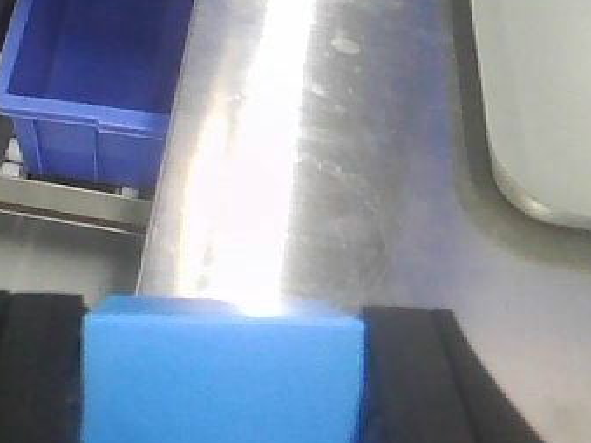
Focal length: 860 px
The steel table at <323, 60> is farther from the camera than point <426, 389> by 28.7 cm.
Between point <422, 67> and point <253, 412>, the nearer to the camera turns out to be point <253, 412>.
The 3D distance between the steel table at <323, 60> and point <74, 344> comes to 30.0 cm.
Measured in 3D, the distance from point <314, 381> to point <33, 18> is 84.5 cm.
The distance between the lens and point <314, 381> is 10.7 cm.
